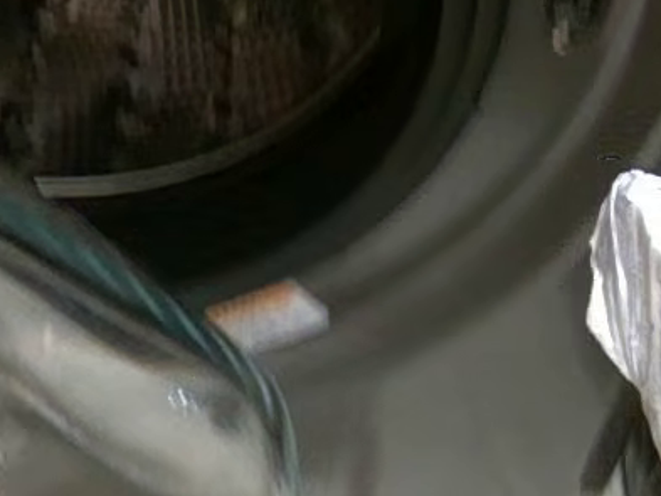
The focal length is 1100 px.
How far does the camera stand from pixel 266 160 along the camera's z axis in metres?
0.590

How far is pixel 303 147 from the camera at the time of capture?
57.0 centimetres

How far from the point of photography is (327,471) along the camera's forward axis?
27.45 inches

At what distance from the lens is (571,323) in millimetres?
581
